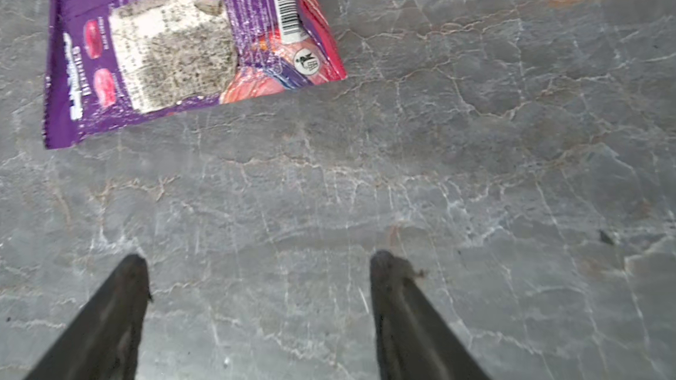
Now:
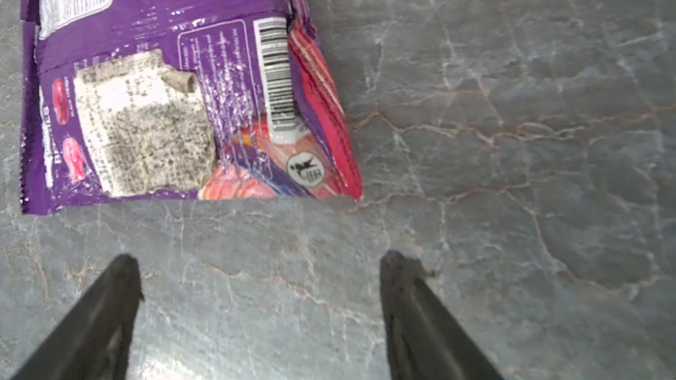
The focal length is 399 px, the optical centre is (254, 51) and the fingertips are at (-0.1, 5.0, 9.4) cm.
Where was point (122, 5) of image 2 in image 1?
out of view
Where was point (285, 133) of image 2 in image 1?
[292, 35]
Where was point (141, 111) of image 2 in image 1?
[174, 34]
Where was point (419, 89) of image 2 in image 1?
[377, 10]
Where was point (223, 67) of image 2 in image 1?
out of view
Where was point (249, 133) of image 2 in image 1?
[264, 40]
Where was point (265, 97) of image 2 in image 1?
[276, 11]
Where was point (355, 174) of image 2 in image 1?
[340, 63]
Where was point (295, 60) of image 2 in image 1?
out of view
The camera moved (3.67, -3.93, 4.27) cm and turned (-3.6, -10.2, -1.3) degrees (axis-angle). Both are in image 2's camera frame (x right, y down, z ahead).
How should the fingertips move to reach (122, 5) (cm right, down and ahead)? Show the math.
Match in image 1: out of view, so can't triangulate
Depth by eye ≈ 14.4 cm
Right of the camera = (x − centre x) × depth / focal length = (122 − 254) × 14.4 / 399 = -4.8 cm
Down from the camera = (y − centre y) × depth / focal length = (5 − 51) × 14.4 / 399 = -1.7 cm
From the fingertips = (right, down, depth) − fingertips = (-4.8, -1.7, 14.4) − (-0.1, 5.0, 9.4) = (-4.7, -6.7, 5.0) cm
Between the fingers? no
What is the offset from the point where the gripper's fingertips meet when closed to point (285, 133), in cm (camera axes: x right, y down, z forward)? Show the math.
Match in image 1: (292, 35)
Lens distortion: small
Without the rotation = (292, 35) rotated by (3.6, 10.2, 1.3) degrees = (367, 10)
Disparity in y = 10 − 133 = -123 px
Pixels from centre = 10 − 51 = -41 px
Depth = (focal length × move down − pixels from centre × move ahead) / disparity = (399 × (-3.93) − (-41) × 4.27) / (-123) = (-1568.07 − (-175.07)) / (-123) = -1393 / (-123) = 11.3 cm
Right of the camera = (x − centre x) × depth / focal length = (285 − 254) × 11.3 / 399 = 0.9 cm
Down from the camera = (y − centre y) × depth / focal length = (133 − 51) × 11.3 / 399 = 2.3 cm
From the fingertips = (right, down, depth) − fingertips = (0.9, 2.3, 11.3) − (-0.1, 5.0, 9.4) = (1.0, -2.7, 1.9) cm
Between the fingers? no
